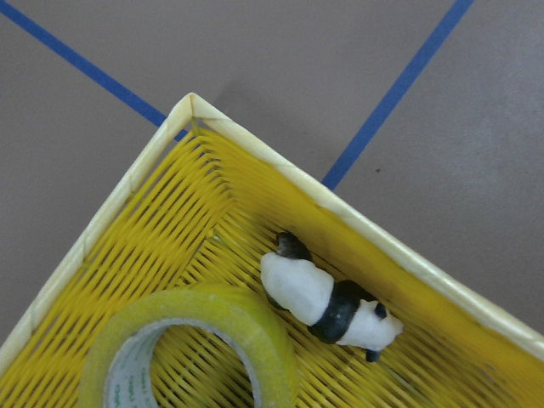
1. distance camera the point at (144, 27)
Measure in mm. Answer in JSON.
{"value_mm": 301}
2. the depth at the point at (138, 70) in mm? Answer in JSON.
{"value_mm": 296}
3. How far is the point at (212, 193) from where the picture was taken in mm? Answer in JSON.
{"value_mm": 245}
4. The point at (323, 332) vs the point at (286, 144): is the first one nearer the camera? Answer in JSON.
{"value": true}
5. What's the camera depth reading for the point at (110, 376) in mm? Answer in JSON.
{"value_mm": 201}
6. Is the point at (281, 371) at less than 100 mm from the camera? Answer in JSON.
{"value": false}
